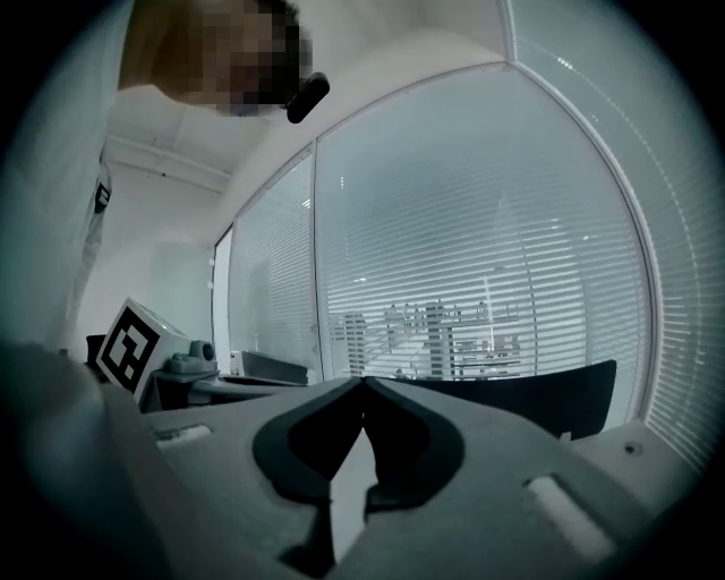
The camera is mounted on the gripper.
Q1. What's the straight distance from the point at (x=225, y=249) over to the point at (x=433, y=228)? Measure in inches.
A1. 73.3 in.

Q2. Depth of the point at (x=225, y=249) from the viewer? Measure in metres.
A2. 1.418 m.

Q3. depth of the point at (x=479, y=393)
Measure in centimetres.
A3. 34.7 cm.

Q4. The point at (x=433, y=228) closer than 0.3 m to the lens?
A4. No.

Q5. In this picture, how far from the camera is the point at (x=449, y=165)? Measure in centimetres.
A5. 44.6 cm.

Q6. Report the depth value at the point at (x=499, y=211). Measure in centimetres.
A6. 37.2 cm.

